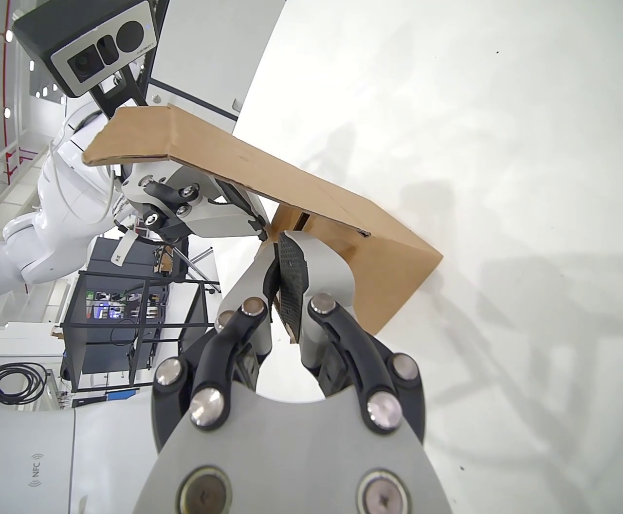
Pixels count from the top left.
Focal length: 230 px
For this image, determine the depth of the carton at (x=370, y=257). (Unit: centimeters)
The depth is 12.9cm.
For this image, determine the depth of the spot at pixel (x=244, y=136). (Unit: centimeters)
The depth is 47.7cm.
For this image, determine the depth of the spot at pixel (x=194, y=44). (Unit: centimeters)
The depth is 58.9cm.
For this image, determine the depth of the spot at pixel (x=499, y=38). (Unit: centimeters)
The depth is 13.1cm.
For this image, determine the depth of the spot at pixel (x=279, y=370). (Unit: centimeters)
The depth is 27.1cm.
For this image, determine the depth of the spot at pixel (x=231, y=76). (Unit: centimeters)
The depth is 66.6cm.
